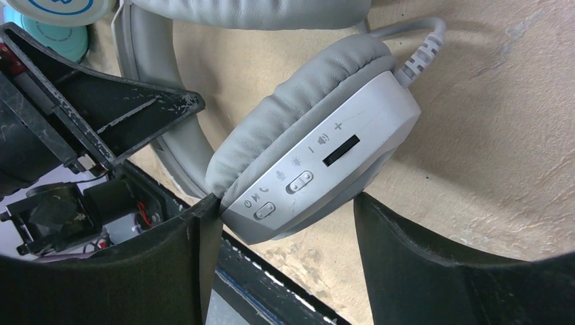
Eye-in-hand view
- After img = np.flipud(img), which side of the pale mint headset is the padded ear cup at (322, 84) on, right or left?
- Right
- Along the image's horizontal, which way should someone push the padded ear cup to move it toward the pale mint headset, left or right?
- Left
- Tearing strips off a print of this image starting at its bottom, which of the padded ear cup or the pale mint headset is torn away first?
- The pale mint headset
